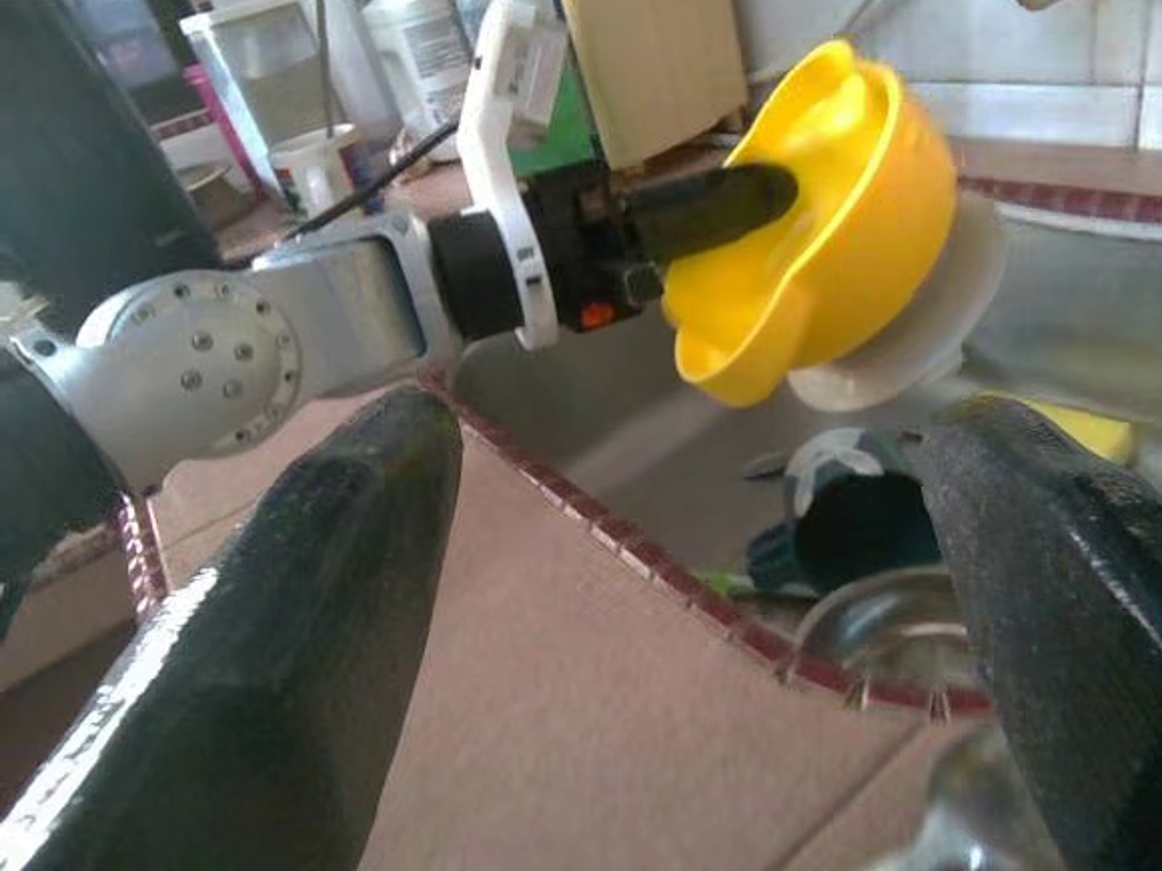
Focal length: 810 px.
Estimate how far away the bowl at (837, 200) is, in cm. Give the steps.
Physical span ≈ 10.5 cm
Edges: (719, 398), (904, 89)
Span in the image = sqrt((904 - 719)^2 + (398 - 89)^2) = 360 px
Distance = focal length * physical span / span in the image = 810 * 10.5 / 360 = 23.6 cm
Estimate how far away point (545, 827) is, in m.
0.206
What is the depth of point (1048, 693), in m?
0.073
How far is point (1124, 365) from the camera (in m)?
0.454
